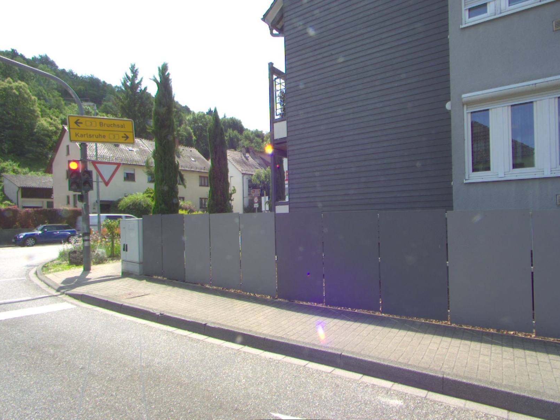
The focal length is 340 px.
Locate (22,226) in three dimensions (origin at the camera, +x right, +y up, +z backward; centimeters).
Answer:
(-1912, -118, -2610)

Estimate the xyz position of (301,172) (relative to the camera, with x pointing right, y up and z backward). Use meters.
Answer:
(0.59, 1.00, -9.38)

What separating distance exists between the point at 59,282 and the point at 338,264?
6928mm

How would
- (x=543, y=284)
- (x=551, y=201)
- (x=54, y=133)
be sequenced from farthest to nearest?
(x=54, y=133), (x=551, y=201), (x=543, y=284)

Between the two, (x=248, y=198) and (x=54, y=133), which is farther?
(x=54, y=133)

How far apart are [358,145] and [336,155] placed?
2.01 ft

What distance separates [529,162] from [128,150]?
41.1 m

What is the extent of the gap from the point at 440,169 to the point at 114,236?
38.0 feet

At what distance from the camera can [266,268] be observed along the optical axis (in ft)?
19.6

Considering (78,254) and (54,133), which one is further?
(54,133)

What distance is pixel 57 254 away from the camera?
50.7 ft

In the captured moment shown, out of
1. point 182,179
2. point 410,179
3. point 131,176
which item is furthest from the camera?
point 131,176

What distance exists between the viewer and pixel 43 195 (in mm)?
45004

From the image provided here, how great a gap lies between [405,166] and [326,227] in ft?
11.4

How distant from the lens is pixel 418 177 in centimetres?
758

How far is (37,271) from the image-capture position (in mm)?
10131

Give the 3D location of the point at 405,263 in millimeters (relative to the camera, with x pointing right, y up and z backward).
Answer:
(1729, -707, -4663)

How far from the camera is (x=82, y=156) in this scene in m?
36.2

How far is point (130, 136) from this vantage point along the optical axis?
1091cm

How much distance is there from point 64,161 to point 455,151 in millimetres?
42375

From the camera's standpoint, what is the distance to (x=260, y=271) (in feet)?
19.9

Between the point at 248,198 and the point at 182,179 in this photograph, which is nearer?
the point at 182,179

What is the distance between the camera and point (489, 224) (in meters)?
4.13
